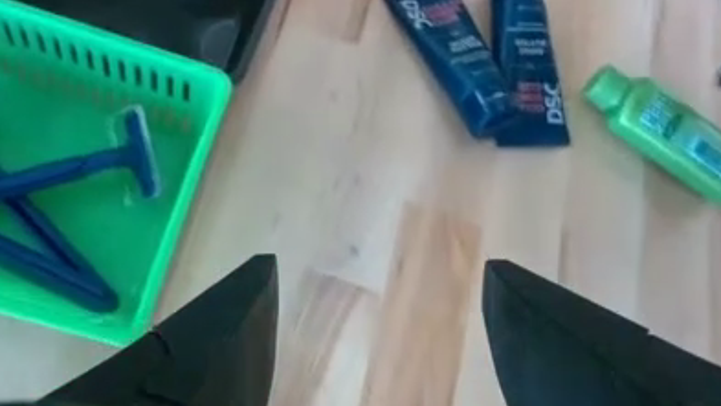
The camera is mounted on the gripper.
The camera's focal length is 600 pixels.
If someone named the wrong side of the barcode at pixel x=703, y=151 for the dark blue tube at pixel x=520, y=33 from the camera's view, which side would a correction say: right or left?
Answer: Left.
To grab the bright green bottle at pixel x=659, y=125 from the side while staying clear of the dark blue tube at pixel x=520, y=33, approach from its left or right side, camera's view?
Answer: Right.
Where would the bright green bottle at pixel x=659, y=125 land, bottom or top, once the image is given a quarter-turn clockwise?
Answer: Bottom.
